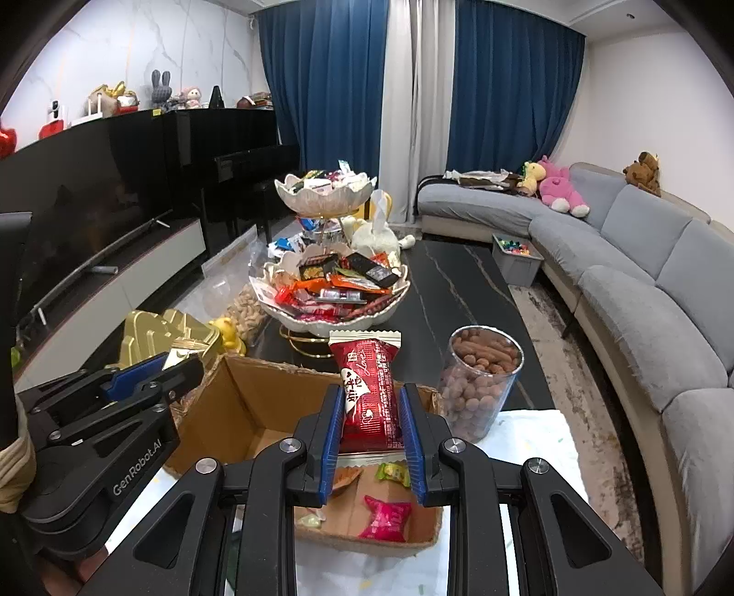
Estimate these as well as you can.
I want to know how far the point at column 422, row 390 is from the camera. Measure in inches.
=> 10.1 in
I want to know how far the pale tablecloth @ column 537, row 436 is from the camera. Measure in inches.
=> 13.7 in
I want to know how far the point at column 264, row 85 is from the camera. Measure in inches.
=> 75.0 in
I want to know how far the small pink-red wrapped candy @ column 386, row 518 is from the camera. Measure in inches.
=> 9.5 in
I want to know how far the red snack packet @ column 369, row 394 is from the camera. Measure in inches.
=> 4.3 in
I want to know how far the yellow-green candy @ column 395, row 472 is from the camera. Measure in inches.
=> 11.9 in
